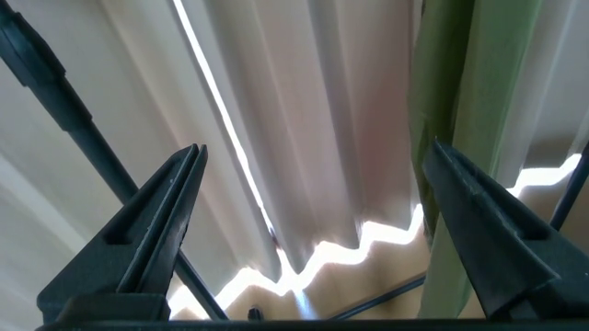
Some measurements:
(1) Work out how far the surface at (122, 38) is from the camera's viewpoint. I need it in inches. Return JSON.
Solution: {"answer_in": 16.3}
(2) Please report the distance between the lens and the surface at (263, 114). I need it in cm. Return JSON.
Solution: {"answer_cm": 52.7}
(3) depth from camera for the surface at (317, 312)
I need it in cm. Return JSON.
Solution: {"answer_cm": 76.6}
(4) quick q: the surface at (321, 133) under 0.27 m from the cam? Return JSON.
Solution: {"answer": false}
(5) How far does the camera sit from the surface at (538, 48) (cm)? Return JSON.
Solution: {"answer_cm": 58.1}
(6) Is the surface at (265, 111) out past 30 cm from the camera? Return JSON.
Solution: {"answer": true}
